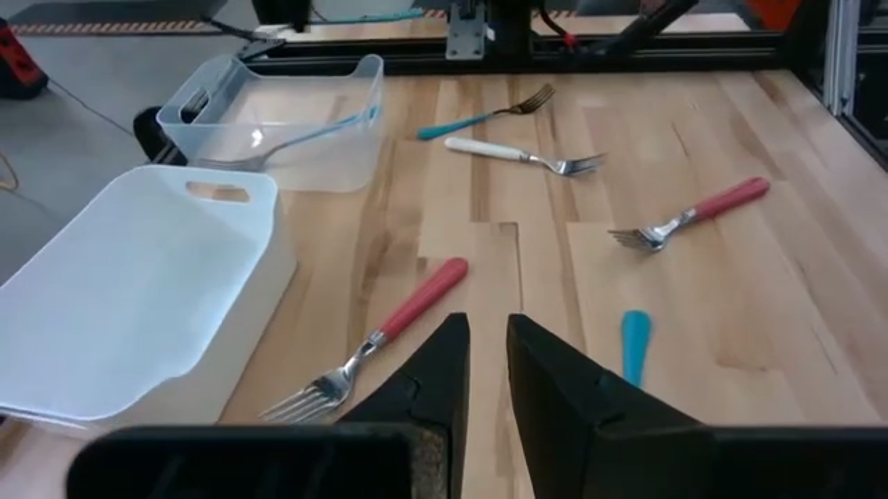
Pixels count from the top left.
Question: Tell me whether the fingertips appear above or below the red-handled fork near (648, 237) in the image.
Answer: Below

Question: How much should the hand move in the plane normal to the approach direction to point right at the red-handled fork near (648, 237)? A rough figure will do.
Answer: 0.16 m right, 0.06 m down

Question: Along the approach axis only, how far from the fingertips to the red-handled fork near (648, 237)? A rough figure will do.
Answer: 0.27 m

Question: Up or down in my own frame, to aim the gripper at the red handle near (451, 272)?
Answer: Down

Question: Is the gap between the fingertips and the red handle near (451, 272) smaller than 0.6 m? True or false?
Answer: True

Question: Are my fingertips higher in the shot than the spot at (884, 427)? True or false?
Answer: True

